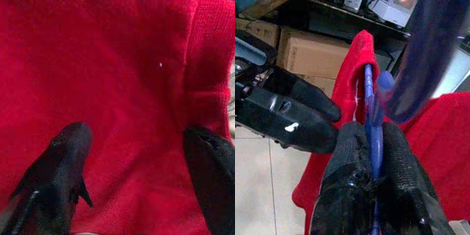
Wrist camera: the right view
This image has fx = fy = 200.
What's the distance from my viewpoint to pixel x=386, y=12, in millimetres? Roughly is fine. The z-distance from the camera to pixel x=386, y=12 is 1198 millimetres.
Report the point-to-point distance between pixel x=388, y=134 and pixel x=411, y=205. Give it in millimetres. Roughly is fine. The estimated distance from pixel x=411, y=205 to pixel x=388, y=134 is 27 millimetres.
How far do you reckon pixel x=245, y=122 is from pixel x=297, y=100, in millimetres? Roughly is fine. The estimated distance from pixel x=297, y=100 to pixel x=245, y=122 is 68 millimetres.
